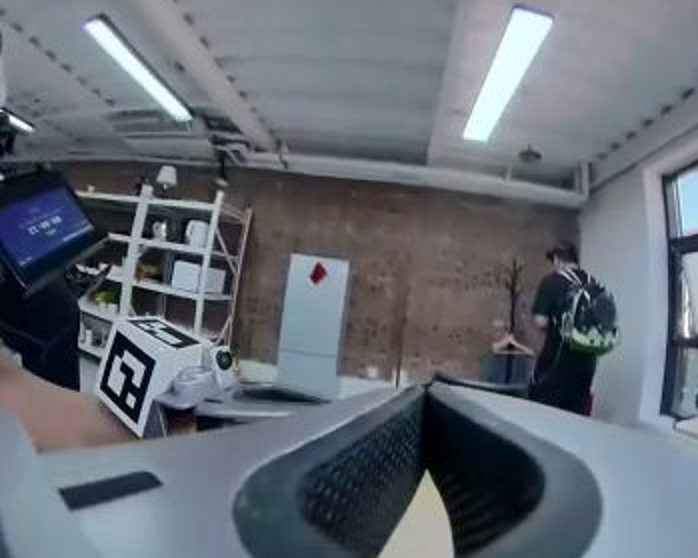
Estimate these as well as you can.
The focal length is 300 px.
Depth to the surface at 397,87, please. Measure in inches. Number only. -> 81.0
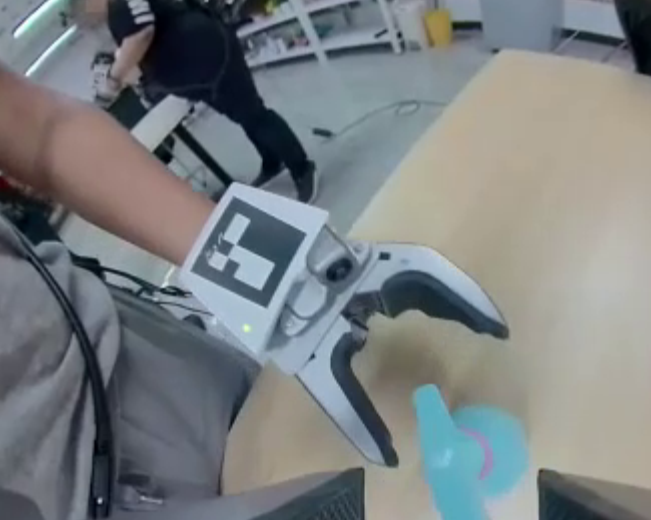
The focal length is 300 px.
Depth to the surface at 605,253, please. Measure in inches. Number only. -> 9.7
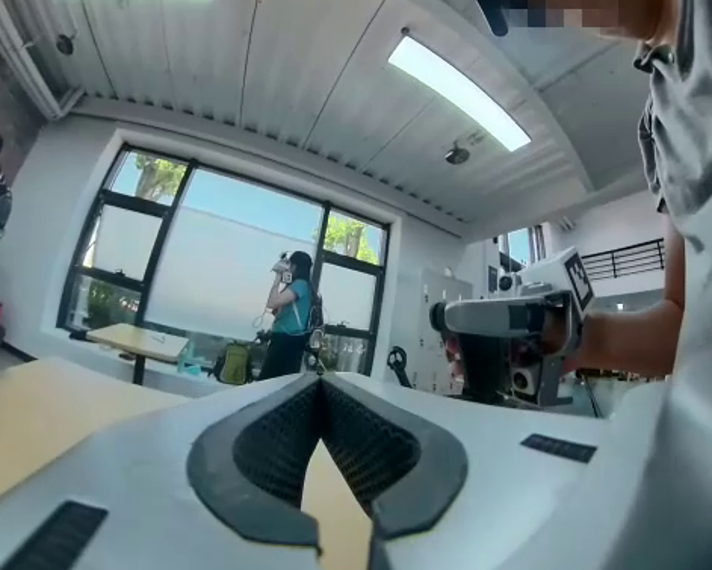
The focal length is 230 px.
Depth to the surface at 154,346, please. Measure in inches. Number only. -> 42.8
